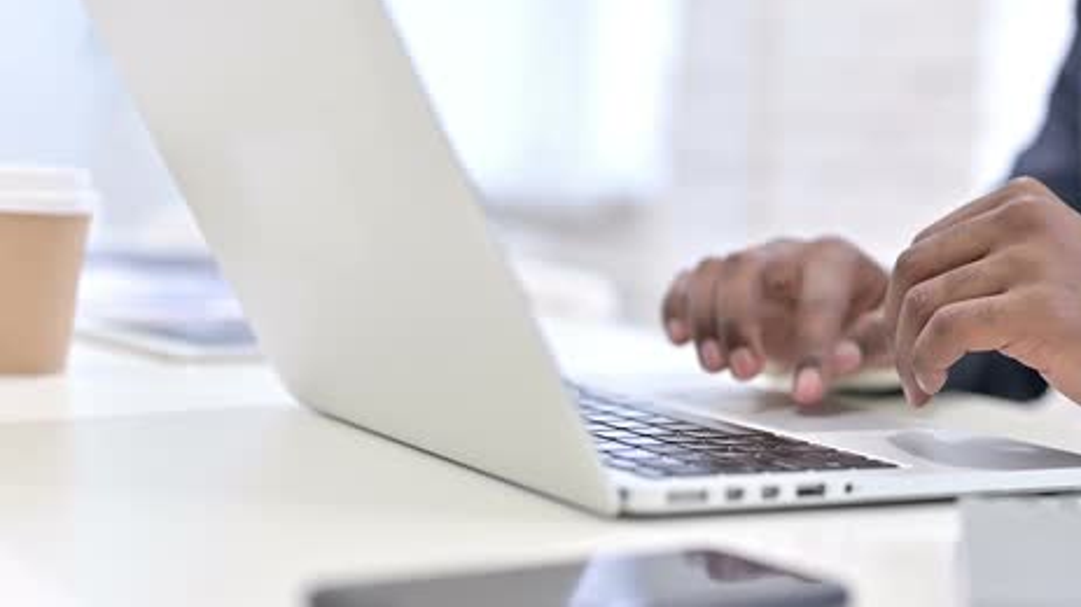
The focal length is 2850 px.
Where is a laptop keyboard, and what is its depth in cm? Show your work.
Location: (699, 444)
Endpoints: (589, 428), (893, 468)
Apparent span = sqrt((893 - 589)^2 + (468 - 428)^2) = 307 px
Physical span ≈ 13.1 cm
Distance = focal length * physical span / apparent span = 2850 * 13.1 / 307 = 121.6 cm
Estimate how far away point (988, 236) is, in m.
1.252
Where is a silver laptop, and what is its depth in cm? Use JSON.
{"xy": [419, 243], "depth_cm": 110.7}
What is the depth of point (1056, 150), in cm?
201.8
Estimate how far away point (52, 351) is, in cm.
152.9
